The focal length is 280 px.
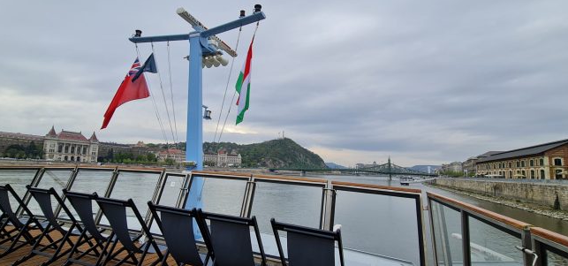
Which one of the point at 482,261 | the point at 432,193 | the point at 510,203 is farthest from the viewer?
the point at 510,203

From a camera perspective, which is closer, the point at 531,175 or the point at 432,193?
the point at 432,193

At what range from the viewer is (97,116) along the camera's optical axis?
150ft

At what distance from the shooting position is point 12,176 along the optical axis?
583cm

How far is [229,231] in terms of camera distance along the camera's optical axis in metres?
2.10

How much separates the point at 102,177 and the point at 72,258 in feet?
4.92

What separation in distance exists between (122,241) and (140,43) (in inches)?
220

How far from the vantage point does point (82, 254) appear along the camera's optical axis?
9.41ft

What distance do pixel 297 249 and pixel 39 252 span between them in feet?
10.1

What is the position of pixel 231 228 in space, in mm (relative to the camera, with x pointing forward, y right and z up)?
(2092, -402, -721)

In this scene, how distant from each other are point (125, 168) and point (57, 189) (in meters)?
1.28

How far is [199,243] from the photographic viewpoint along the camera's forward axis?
10.7 ft

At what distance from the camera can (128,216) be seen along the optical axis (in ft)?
13.9

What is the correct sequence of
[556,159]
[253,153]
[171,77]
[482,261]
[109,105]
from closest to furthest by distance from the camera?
1. [482,261]
2. [109,105]
3. [171,77]
4. [556,159]
5. [253,153]

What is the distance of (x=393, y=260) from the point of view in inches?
118

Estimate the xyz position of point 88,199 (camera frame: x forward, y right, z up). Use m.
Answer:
(2.65, -1.94, -0.66)

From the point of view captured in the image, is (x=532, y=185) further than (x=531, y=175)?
No

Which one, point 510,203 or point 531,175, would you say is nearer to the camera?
point 510,203

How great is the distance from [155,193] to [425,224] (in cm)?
329

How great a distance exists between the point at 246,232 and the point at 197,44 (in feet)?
16.7

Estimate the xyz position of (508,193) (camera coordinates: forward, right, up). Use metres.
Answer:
(36.44, 27.27, -7.49)

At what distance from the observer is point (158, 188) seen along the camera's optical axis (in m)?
3.80

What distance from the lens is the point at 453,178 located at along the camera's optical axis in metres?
60.5
